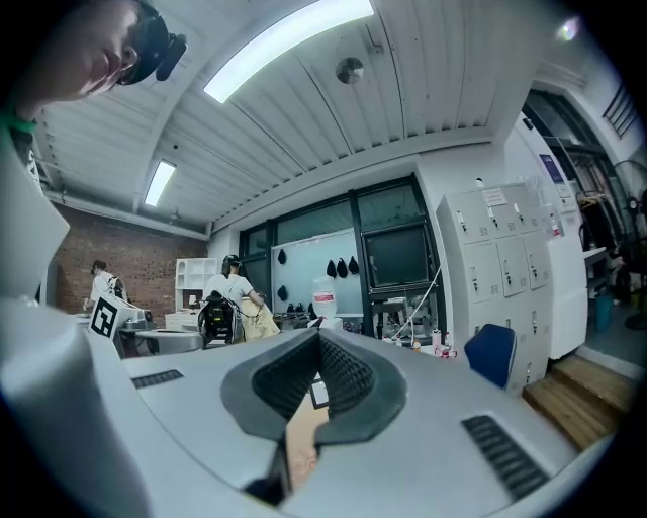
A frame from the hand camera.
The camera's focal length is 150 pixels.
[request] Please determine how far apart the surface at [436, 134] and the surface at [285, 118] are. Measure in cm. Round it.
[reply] That's roughly 187 cm.
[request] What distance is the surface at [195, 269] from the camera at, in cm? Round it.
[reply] Roughly 280 cm.
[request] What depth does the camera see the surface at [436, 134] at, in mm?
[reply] 1379 mm, roughly.
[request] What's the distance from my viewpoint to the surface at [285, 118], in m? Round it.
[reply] It's about 1.31 m away.
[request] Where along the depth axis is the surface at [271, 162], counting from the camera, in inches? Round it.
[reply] Depth: 76 in.
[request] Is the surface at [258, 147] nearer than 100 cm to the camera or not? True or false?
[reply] False
